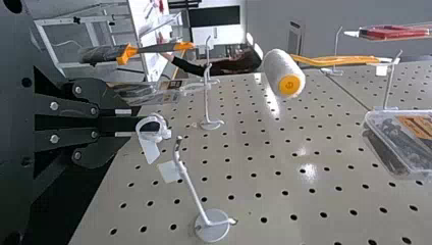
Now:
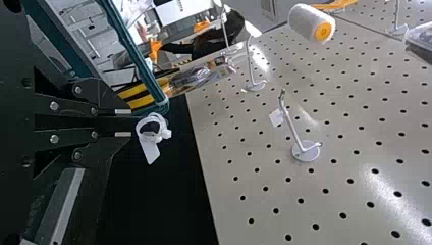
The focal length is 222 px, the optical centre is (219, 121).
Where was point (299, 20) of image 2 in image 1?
[269, 66]
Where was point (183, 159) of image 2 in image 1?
[82, 183]
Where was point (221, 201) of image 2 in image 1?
out of view
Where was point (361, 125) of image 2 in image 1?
[295, 213]
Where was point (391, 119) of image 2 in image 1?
[334, 219]
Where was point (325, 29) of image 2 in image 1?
[292, 83]
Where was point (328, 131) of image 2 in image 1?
[253, 207]
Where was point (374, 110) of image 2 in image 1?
[319, 199]
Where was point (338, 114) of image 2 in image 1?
[276, 189]
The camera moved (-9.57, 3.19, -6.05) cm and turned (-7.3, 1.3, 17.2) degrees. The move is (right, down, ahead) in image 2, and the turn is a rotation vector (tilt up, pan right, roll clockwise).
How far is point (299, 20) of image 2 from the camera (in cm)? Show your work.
Match in image 1: (269, 66)
Lens distortion: small
Without the rotation = (269, 66) rotated by (7.3, -1.3, -17.2) degrees = (242, 23)
Parallax in x = 242 - 299 = -57 px
Pixels from centre = 242 - 219 = 23 px
Depth = (focal length * move right - pixels from centre * move ahead) / parallax = (222 * (-9.57) - 23 * (-6.05)) / (-57) = (-2124.54 - (-139.15)) / (-57) = -1985.39 / (-57) = 34.8 cm
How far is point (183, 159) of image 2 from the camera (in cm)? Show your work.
Match in image 1: (82, 183)
Lens distortion: small
Without the rotation = (82, 183) rotated by (7.3, -1.3, -17.2) degrees = (100, 191)
Parallax in x = 100 - 183 = -83 px
Pixels from centre = 100 - 219 = -119 px
Depth = (focal length * move right - pixels from centre * move ahead) / parallax = (222 * (-9.57) - (-119) * (-6.05)) / (-83) = (-2124.54 - 719.95) / (-83) = -2844.49 / (-83) = 34.3 cm
